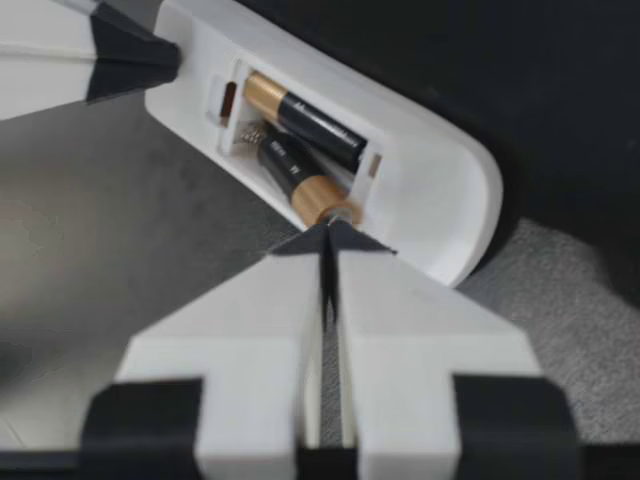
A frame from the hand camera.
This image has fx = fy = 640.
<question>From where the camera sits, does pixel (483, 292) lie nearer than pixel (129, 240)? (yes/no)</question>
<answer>yes</answer>
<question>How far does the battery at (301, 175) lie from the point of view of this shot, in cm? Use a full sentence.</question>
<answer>The distance between the lens and the battery at (301, 175) is 18.2 centimetres.</answer>
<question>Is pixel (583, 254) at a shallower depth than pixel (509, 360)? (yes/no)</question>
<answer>no</answer>
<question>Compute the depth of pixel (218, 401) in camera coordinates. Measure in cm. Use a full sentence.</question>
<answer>Seen from the camera, pixel (218, 401) lies at a depth of 6.1 centimetres.</answer>
